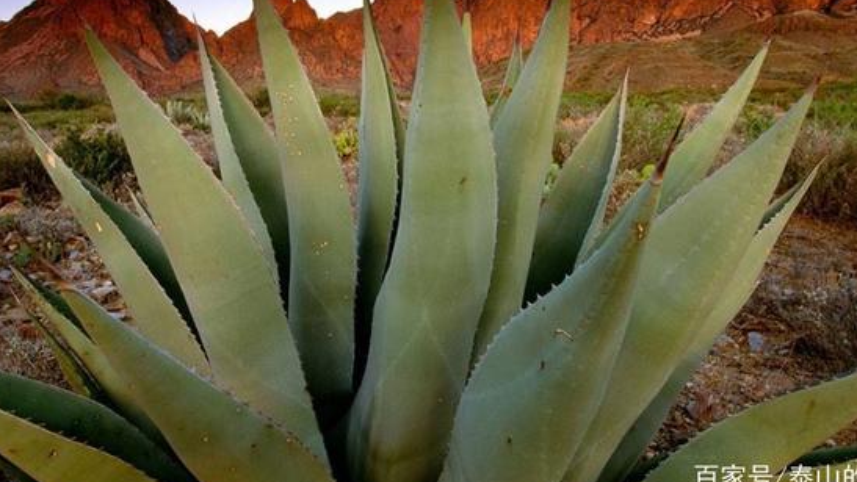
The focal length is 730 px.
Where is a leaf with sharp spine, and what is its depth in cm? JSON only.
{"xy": [309, 210], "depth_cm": 65.3}
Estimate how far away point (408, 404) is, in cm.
59.8
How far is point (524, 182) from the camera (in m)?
0.637
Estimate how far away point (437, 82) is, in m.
0.560
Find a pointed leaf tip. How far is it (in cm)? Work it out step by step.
Location: (669, 147)
Endpoints: (661, 179), (682, 113)
Span in pixels = sqrt((682 - 661)^2 + (179 - 113)^2) = 69 px
True span ≈ 4.5 cm
Distance = focal length * true span / span in pixels = 730 * 4.5 / 69 = 47.6 cm
